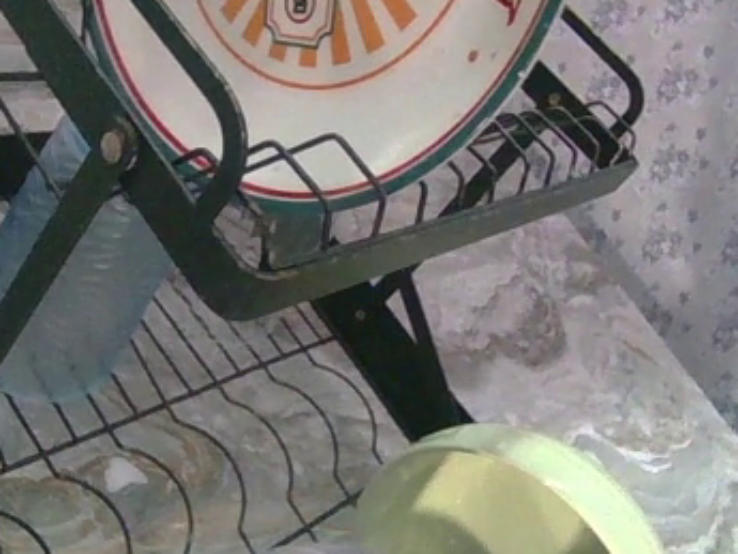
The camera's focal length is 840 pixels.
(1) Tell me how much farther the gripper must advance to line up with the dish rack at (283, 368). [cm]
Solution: 35.2 cm
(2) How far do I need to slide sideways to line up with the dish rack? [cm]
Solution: Left 5.5 cm
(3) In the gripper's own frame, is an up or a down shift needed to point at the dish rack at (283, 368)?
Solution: Down
